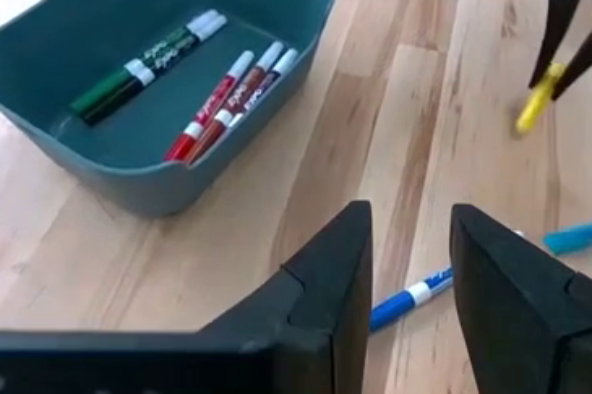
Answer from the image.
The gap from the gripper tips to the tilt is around 12 in.
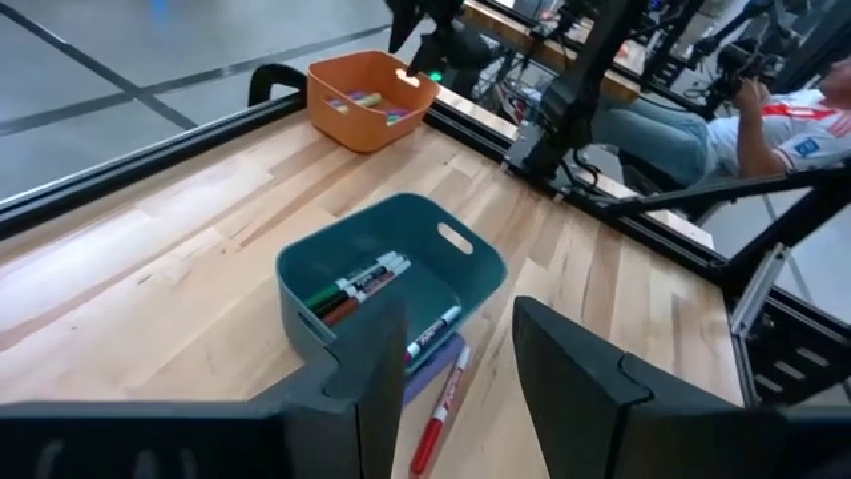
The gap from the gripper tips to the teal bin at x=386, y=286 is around 14 in.
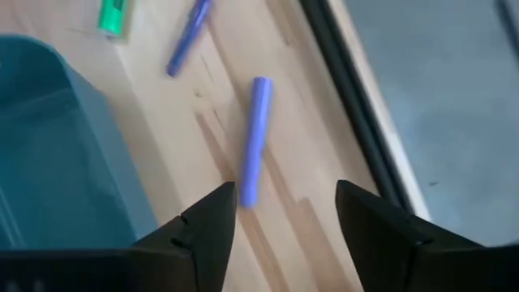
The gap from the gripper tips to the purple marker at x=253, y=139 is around 5 in.
